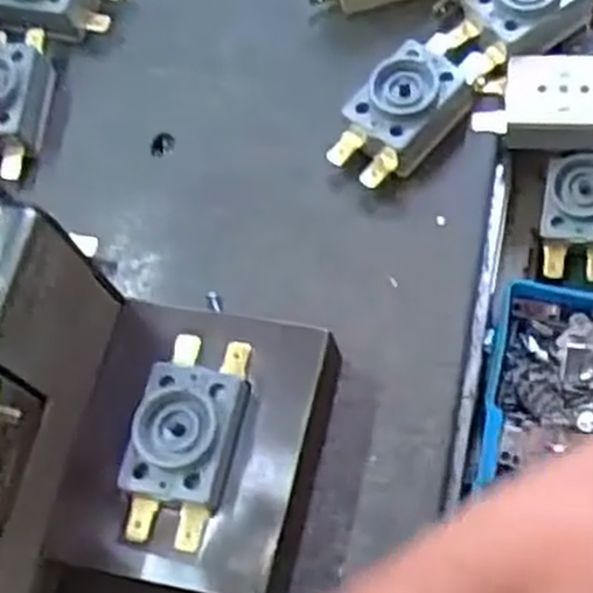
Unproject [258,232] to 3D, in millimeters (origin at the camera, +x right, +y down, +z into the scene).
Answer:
(-13, -22, 315)

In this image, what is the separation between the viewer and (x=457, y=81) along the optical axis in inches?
12.19

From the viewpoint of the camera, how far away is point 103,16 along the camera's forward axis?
35.6 centimetres

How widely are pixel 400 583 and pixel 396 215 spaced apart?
145 mm

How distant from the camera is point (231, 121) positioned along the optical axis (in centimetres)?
33.9

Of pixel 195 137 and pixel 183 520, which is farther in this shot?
pixel 195 137

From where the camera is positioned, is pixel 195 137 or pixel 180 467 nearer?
pixel 180 467

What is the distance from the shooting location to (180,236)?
1.054 feet

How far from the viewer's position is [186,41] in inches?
14.04

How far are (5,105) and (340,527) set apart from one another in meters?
0.190

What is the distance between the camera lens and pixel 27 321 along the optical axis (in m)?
0.234

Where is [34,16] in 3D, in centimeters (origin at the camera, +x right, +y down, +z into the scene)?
(-9.7, -10.4, 35.6)

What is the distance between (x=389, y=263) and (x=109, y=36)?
14.8 centimetres

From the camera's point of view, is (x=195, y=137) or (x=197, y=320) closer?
(x=197, y=320)

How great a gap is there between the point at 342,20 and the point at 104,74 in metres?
0.093

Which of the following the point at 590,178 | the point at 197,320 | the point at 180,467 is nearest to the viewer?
the point at 180,467

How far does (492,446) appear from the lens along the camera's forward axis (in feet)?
0.913

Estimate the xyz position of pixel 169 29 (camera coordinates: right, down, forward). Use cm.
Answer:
(-4.8, -10.2, 36.0)

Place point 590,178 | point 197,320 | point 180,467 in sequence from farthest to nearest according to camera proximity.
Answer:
point 590,178
point 197,320
point 180,467

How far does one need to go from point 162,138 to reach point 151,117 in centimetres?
1.0

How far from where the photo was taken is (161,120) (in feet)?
1.127

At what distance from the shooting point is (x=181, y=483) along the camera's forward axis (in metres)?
0.250

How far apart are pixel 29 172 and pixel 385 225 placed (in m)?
0.134
